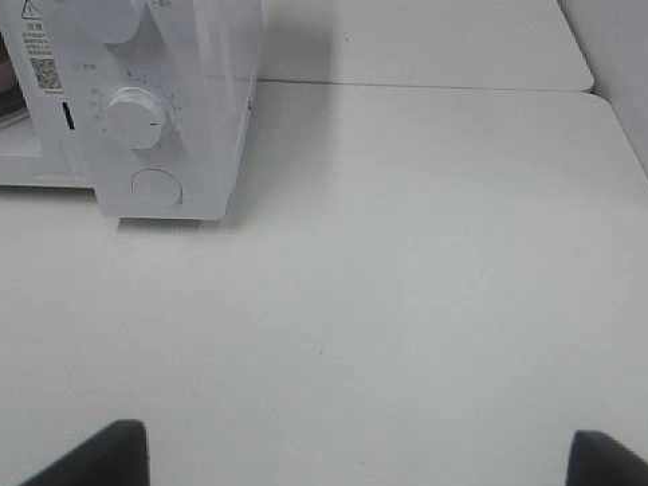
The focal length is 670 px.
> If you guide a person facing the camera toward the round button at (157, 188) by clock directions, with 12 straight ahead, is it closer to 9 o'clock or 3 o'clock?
3 o'clock.
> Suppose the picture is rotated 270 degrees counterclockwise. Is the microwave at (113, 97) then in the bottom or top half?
Top.
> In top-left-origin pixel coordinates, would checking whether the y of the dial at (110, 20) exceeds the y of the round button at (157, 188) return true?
No.
